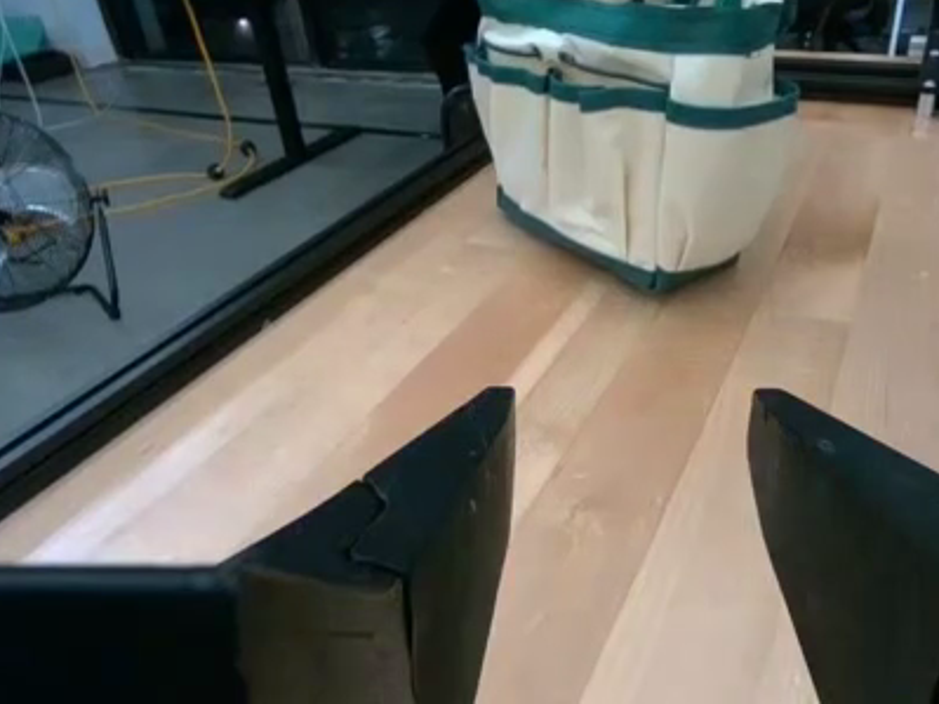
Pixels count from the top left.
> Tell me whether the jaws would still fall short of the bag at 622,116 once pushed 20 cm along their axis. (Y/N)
Y.
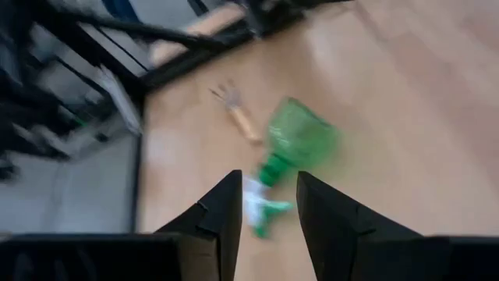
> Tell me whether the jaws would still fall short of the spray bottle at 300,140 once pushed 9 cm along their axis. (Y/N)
Y.
